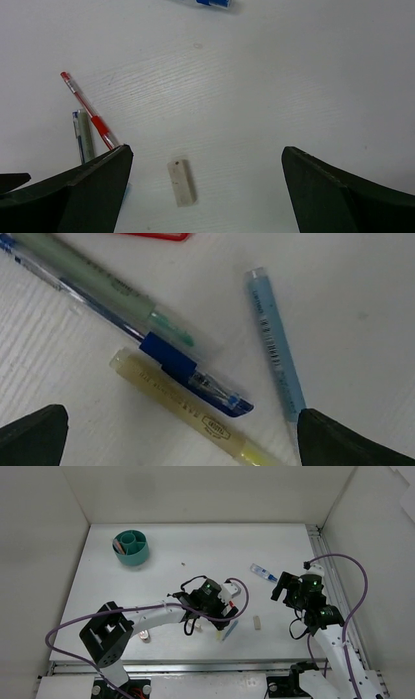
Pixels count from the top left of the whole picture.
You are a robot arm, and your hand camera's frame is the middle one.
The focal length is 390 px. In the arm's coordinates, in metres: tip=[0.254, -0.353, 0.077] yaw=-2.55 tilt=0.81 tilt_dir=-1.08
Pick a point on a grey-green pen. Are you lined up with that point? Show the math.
Grey-green pen: pixel (94, 280)
Going straight down, the gripper lands at: (173, 394)
Offset right in the picture ≈ -0.039 m
Offset up in the picture ≈ 0.057 m
Picture right, in the arm's axes = (cos(yaw), sin(yaw)) = (cos(-2.55), sin(-2.55)) = (-0.830, -0.558)
Picture up, in the arm's axes = (-sin(yaw), cos(yaw)) = (0.558, -0.830)
Move = offset right × picture right + offset up × picture up = -0.039 × (-0.830, -0.558) + 0.057 × (0.558, -0.830) = (0.064, -0.026) m
Target = tip + move = (0.254, -0.353) + (0.064, -0.026) = (0.318, -0.379) m
Length of the move = √(0.064² + (-0.026)²) = 0.069 m
Lined up (within 0.02 m)? 0.069 ≥ 0.02, so no
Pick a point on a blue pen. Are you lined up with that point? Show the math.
Blue pen: pixel (134, 333)
Going straight down, the gripper lands at: (173, 394)
Offset right in the picture ≈ -0.020 m
Offset up in the picture ≈ 0.031 m
Picture right, in the arm's axes = (cos(yaw), sin(yaw)) = (cos(-2.55), sin(-2.55)) = (-0.830, -0.558)
Picture up, in the arm's axes = (-sin(yaw), cos(yaw)) = (0.558, -0.830)
Move = offset right × picture right + offset up × picture up = -0.020 × (-0.830, -0.558) + 0.031 × (0.558, -0.830) = (0.034, -0.015) m
Target = tip + move = (0.254, -0.353) + (0.034, -0.015) = (0.288, -0.368) m
Length of the move = √(0.034² + (-0.015)²) = 0.037 m
Lined up (within 0.02 m)? 0.037 ≥ 0.02, so no
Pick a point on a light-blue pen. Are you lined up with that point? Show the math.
Light-blue pen: pixel (276, 344)
Going straight down, the gripper lands at: (173, 394)
Offset right in the picture ≈ 0.053 m
Offset up in the picture ≈ 0.026 m
Picture right, in the arm's axes = (cos(yaw), sin(yaw)) = (cos(-2.55), sin(-2.55)) = (-0.830, -0.558)
Picture up, in the arm's axes = (-sin(yaw), cos(yaw)) = (0.558, -0.830)
Move = offset right × picture right + offset up × picture up = 0.053 × (-0.830, -0.558) + 0.026 × (0.558, -0.830) = (-0.029, -0.051) m
Target = tip + move = (0.254, -0.353) + (-0.029, -0.051) = (0.225, -0.404) m
Length of the move = √((-0.029)² + (-0.051)²) = 0.059 m
Lined up (within 0.02 m)? 0.059 ≥ 0.02, so no
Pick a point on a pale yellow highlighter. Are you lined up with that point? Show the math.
Pale yellow highlighter: pixel (203, 423)
Going straight down, the gripper lands at: (173, 394)
Offset right in the picture ≈ 0.015 m
Offset up in the picture ≈ -0.015 m
Picture right, in the arm's axes = (cos(yaw), sin(yaw)) = (cos(-2.55), sin(-2.55)) = (-0.830, -0.558)
Picture up, in the arm's axes = (-sin(yaw), cos(yaw)) = (0.558, -0.830)
Move = offset right × picture right + offset up × picture up = 0.015 × (-0.830, -0.558) + (-0.015) × (0.558, -0.830) = (-0.021, 0.004) m
Target = tip + move = (0.254, -0.353) + (-0.021, 0.004) = (0.233, -0.349) m
Length of the move = √((-0.021)² + 0.004²) = 0.021 m
Lined up (within 0.02 m)? 0.021 ≥ 0.02, so no
